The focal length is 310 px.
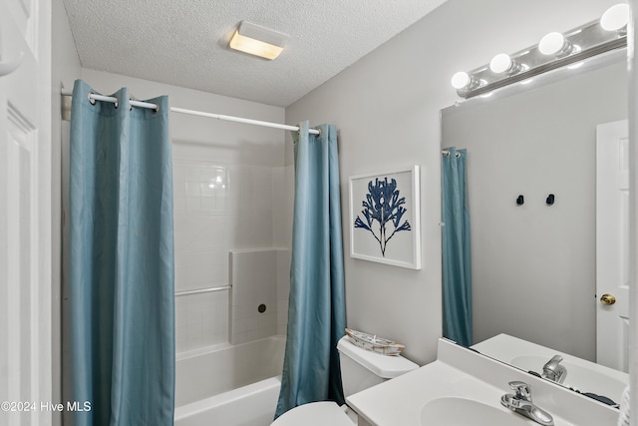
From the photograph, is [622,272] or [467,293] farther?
[467,293]

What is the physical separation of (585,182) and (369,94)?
3.71 feet

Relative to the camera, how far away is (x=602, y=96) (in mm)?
913

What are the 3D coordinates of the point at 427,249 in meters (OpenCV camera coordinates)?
(0.50, 0.17, 1.43)

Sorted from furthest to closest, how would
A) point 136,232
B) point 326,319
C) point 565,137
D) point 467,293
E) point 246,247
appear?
point 246,247 > point 326,319 > point 136,232 > point 467,293 > point 565,137

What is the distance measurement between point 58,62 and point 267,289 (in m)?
1.94

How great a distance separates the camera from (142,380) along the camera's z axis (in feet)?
5.01

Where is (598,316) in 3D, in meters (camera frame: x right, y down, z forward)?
(0.84, 0.31, 0.92)

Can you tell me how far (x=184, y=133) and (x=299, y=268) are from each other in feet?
4.41

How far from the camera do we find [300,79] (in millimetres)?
2104

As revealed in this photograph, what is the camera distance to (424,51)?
144 cm

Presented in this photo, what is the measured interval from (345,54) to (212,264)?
1.74 meters

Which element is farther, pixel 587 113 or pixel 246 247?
pixel 246 247

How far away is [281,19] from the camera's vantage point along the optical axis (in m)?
1.47

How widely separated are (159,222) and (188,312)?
3.33ft

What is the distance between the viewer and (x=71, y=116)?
1337 millimetres

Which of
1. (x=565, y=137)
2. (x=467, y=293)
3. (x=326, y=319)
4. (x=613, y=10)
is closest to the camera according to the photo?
(x=613, y=10)

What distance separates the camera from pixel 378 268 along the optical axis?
5.57 feet

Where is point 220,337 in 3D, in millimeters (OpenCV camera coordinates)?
(-763, 968, 2391)

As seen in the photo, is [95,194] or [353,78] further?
[353,78]

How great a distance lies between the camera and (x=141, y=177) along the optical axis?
157 cm

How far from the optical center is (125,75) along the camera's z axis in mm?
2041

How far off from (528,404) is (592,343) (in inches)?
10.5
